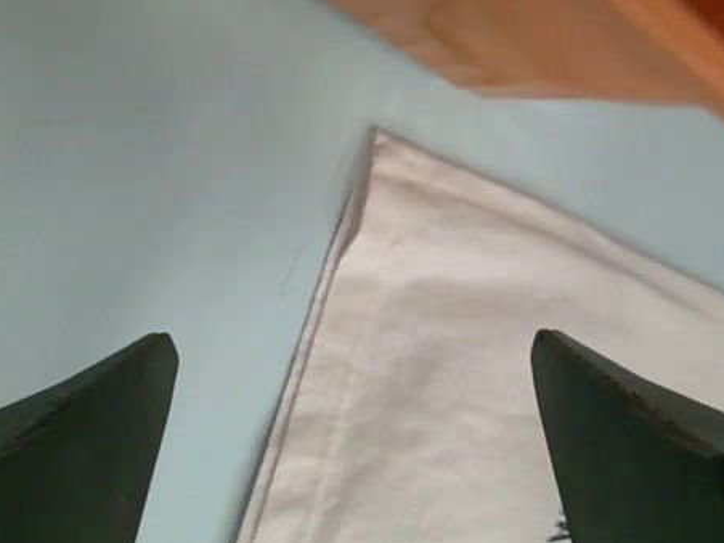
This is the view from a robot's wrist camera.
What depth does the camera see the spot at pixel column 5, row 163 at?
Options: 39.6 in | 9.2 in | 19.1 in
9.2 in

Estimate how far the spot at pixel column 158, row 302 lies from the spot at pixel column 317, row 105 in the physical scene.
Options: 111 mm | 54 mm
111 mm

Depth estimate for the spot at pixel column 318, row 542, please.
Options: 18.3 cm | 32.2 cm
32.2 cm

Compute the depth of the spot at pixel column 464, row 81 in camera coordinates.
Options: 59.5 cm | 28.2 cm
28.2 cm

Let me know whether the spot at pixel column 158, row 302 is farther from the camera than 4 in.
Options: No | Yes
Yes

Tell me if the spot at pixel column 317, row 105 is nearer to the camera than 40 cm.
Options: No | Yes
Yes

